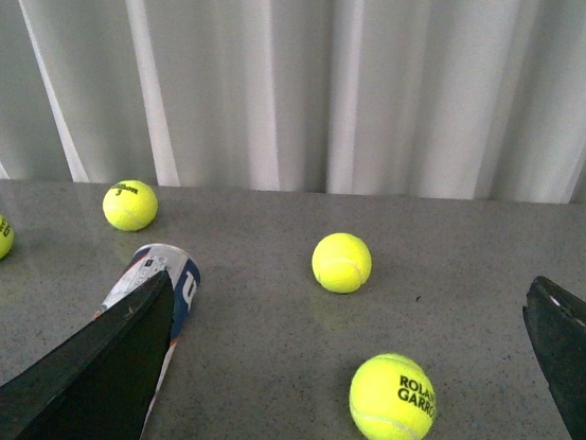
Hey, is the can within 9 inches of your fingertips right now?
No.
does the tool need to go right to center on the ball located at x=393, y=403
Yes.
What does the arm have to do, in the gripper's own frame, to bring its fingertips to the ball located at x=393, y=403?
Right: 2.1 inches, then down: 8.6 inches, then forward: 4.4 inches.
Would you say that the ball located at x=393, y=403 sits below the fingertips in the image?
Yes.
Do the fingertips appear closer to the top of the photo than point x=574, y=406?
Yes.
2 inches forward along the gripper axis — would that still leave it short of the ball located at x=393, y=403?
Yes.
